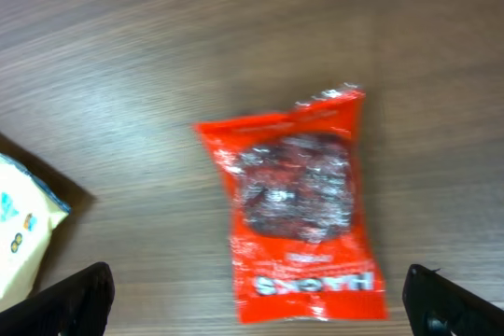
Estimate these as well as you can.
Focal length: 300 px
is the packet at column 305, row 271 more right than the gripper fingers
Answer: yes
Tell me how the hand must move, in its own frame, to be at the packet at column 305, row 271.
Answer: right: 0.034 m, then down: 0.090 m, then forward: 0.099 m
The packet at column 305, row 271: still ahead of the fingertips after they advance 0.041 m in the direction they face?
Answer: yes
